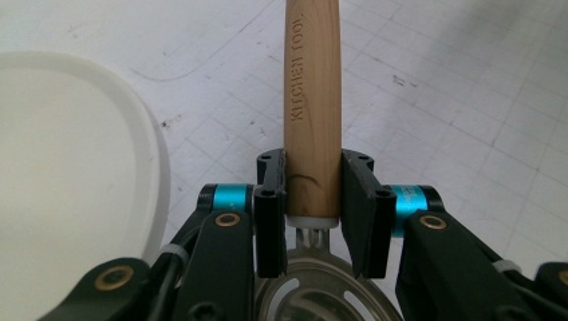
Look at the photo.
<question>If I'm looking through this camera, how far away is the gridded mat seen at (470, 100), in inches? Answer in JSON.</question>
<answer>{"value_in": 6.9}</answer>
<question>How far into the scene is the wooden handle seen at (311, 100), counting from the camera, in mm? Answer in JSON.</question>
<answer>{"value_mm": 95}</answer>
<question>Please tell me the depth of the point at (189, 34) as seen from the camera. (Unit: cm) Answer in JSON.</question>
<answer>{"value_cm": 20.7}</answer>
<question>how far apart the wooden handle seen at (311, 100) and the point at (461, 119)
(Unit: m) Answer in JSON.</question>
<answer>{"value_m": 0.121}</answer>
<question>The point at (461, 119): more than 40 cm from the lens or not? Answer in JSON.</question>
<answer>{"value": false}</answer>
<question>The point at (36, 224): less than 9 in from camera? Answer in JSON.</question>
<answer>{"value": true}</answer>
